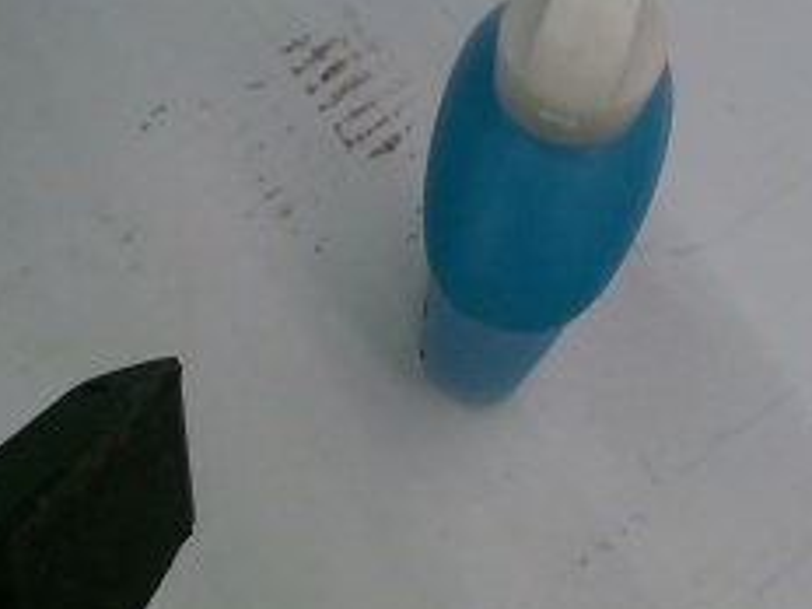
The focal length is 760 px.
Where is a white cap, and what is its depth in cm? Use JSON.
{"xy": [582, 33], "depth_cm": 13.7}
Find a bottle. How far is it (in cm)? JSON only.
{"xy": [558, 103], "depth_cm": 14.3}
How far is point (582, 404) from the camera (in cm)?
32.4
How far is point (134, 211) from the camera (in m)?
0.335
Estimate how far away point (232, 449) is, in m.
0.316
